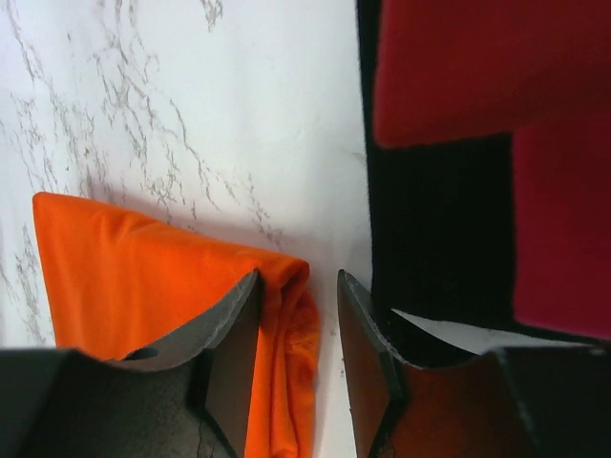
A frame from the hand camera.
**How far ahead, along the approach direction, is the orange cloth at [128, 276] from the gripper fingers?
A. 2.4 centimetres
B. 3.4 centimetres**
B.

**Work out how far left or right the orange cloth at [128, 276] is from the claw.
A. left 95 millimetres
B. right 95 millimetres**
A.

